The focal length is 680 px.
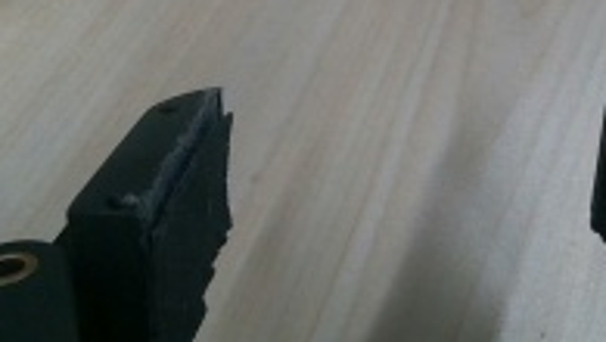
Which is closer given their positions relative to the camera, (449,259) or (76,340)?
(76,340)

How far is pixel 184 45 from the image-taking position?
14.0 centimetres

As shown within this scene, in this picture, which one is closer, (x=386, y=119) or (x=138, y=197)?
(x=138, y=197)

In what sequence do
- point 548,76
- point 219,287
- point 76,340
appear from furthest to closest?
point 548,76
point 219,287
point 76,340

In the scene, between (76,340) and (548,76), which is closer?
(76,340)

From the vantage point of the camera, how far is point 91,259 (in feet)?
0.23

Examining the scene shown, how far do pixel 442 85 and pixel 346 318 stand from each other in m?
0.05

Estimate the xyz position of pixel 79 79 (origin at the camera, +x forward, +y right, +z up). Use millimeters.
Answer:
(135, -44, 18)

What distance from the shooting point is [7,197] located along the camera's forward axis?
0.13m

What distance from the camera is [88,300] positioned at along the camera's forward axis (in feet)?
0.23

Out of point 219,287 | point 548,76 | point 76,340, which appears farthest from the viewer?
point 548,76

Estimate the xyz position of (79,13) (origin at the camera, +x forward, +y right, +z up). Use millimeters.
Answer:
(141, -46, 33)

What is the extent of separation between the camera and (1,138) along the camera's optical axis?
13.0 cm

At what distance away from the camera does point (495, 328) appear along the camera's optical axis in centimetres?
12.3

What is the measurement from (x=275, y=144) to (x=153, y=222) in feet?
0.21

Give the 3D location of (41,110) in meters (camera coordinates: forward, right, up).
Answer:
(0.133, -0.050, 0.012)

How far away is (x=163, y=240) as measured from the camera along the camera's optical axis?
7.1 cm

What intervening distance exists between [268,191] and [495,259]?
4.5 centimetres

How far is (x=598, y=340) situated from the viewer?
0.12m

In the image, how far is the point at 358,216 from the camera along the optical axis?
0.13 m

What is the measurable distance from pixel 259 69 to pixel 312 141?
0.063 feet

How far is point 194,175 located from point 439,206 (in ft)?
0.21
